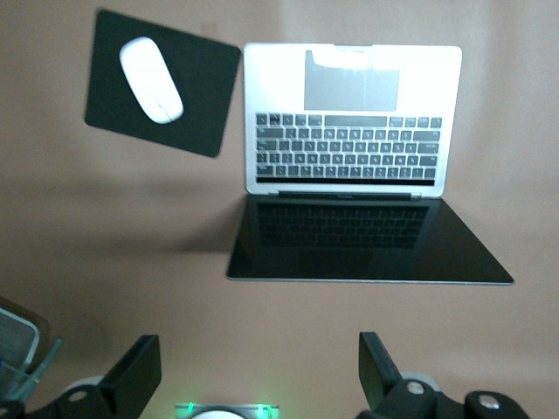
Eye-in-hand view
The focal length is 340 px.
**What's the z-distance of pixel 399,333 from the camera?**
0.591 m

**Let me know the depth of pixel 17,241.**
0.554 m

**In terms of distance from the camera, does pixel 76,395 exceed pixel 234,214?**
no

**Find the depth of pixel 118,88.**
0.489 m

**Any idea how far pixel 118,88 is from pixel 76,395?**
0.487 m

